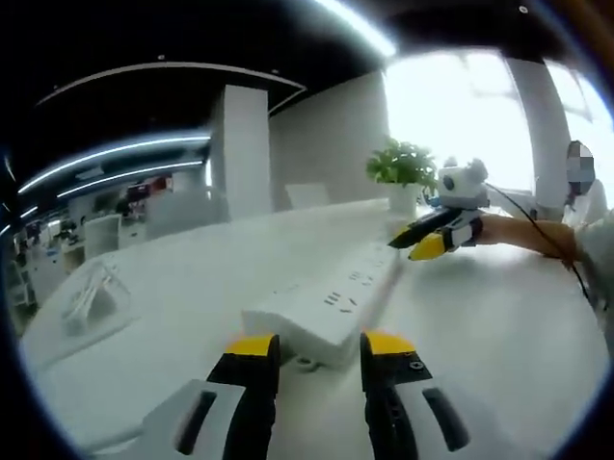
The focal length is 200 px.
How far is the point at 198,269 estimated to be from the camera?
30.3 centimetres

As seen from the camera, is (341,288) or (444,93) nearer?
(341,288)

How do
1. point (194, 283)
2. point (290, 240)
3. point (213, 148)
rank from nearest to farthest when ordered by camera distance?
point (194, 283), point (290, 240), point (213, 148)

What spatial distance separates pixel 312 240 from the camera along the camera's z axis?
1.433ft

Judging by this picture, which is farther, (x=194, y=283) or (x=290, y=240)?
(x=290, y=240)

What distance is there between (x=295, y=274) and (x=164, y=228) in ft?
3.188

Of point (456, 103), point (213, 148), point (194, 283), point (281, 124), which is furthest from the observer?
point (281, 124)

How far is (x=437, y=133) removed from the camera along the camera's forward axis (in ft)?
5.497

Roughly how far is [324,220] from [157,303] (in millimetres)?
578

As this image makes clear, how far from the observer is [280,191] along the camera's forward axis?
12.888 ft

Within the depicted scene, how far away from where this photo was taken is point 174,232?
915mm

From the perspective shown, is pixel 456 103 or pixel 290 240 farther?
pixel 456 103

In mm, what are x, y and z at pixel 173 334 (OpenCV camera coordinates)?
(-123, 92, 138)

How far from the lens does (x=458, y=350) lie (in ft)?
0.309

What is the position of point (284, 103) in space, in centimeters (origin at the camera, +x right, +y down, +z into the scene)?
(-43.7, -239.9, 330.8)

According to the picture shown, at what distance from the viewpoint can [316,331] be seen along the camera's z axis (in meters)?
0.108

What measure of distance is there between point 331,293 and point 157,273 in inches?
12.67

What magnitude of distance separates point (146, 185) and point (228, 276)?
5003 mm

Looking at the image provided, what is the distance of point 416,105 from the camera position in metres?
1.744

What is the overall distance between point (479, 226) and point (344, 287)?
0.756 ft

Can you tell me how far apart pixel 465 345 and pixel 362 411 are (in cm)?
9.1

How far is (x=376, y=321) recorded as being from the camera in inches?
5.82

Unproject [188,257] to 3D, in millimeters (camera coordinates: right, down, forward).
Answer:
(-252, 55, 378)
